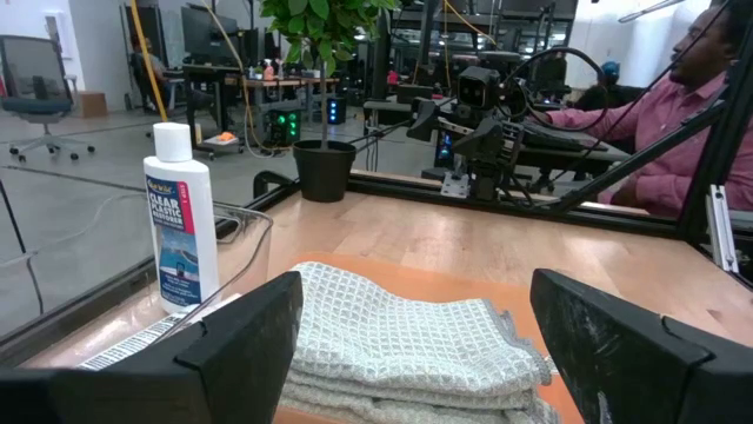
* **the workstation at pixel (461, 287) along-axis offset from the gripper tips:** 29.1 cm.
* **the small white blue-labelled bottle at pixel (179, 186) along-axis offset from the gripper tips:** 20.0 cm.
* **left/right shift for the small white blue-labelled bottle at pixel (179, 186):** 17.3 cm left.
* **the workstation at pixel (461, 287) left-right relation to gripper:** Right.
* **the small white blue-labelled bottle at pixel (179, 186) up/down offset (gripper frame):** 2.7 cm down.
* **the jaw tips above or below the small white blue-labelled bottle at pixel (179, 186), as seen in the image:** Below.
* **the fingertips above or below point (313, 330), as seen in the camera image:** Above.
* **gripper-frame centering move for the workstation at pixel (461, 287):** 8.4 cm right / 17.3 cm down.
